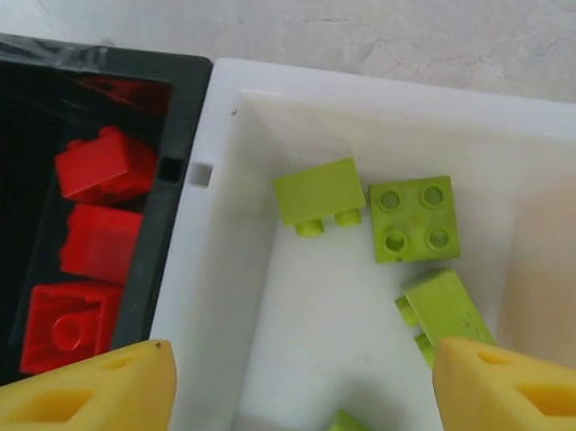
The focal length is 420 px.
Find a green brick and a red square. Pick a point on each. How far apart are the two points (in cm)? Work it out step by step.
Green brick: pixel (412, 212), depth ≈ 16.1 cm
Red square: pixel (109, 169), depth ≈ 17.5 cm
Gap across the image ≈ 12.3 cm
Depth gap = 17.5 − 16.1 = 1.4 cm
Distance = √(gap across the image² + depth gap²) = √(12.3² + 1.4²) = 12.4 cm
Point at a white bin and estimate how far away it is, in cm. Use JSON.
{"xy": [283, 325], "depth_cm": 18.4}
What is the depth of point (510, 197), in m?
0.163
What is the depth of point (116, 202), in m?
0.201
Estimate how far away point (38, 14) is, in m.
0.233
